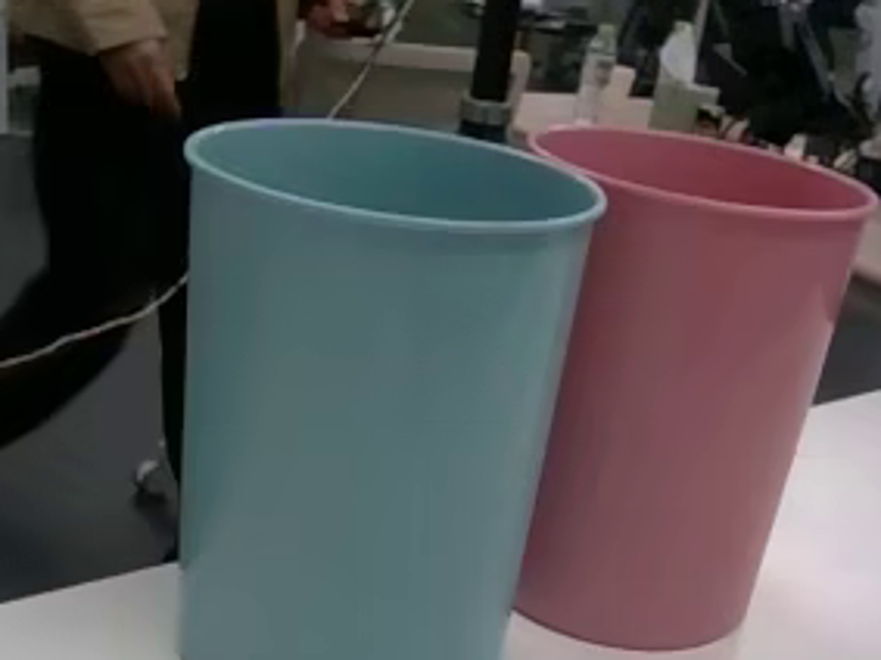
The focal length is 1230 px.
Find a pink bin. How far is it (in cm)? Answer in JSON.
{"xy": [683, 384], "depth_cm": 53.4}
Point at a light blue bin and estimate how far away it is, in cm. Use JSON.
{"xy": [375, 418], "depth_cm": 44.1}
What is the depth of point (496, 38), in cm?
103.4
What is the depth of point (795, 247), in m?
0.510
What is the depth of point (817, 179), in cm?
60.8
